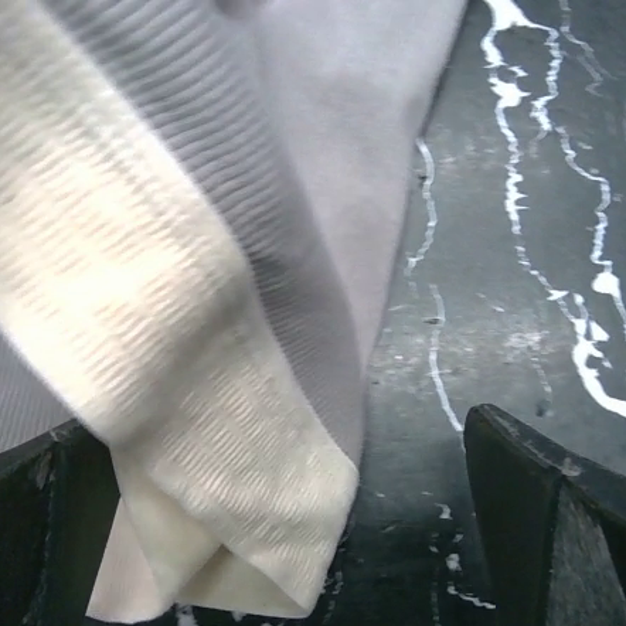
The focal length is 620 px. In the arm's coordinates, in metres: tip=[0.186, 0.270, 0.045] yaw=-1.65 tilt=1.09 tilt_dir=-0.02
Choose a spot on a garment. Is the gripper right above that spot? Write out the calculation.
Garment: pixel (132, 156)
Going straight down, the gripper lands at: (294, 418)
Error right in the image ≈ -0.013 m
Error up in the image ≈ 0.031 m
Image right, in the arm's axes = (cos(yaw), sin(yaw)) = (cos(-1.65), sin(-1.65)) = (-0.079, -0.997)
Image up, in the arm's axes = (-sin(yaw), cos(yaw)) = (0.997, -0.079)
Move = error right · image right + error up · image up = -0.013 · (-0.079, -0.997) + 0.031 · (0.997, -0.079) = (0.032, 0.011) m
Goal = tip + move = (0.186, 0.270) + (0.032, 0.011) = (0.218, 0.281) m
Distance to move = √(0.032² + 0.011²) = 0.034 m
Lined up (within 0.02 m)? 0.034 ≥ 0.02, so no
